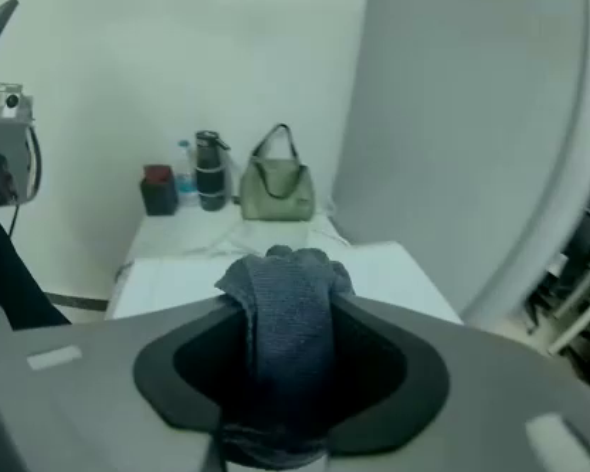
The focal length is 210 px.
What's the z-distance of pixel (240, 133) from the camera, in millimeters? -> Roughly 604 mm.
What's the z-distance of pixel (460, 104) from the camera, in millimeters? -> Roughly 274 mm.
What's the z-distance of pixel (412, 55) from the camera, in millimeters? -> Roughly 312 mm.
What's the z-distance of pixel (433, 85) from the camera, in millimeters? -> Roughly 302 mm.
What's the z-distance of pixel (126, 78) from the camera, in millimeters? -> Roughly 419 mm.
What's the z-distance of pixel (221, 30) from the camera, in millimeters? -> Roughly 397 mm.
